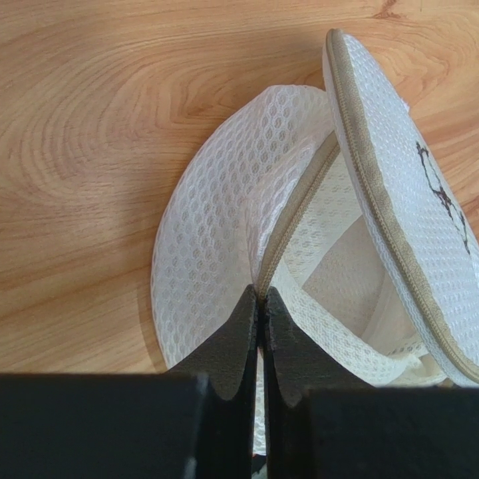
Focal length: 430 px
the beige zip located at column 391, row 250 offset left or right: 3.7cm right
